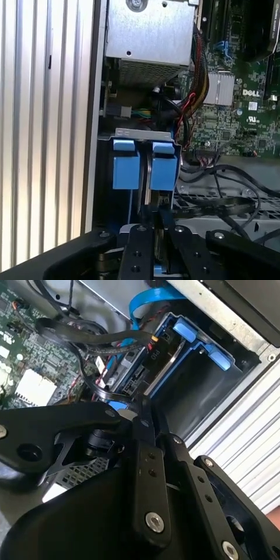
Do you think the disk near (163, 173) or pixel (76, 56) is closer to the camera? The disk near (163, 173)
What depth would a depth sensor at the camera report for pixel (135, 193)? Round it. 22 centimetres
I want to know how far pixel (144, 169) is from the camera. Round it. 19 centimetres
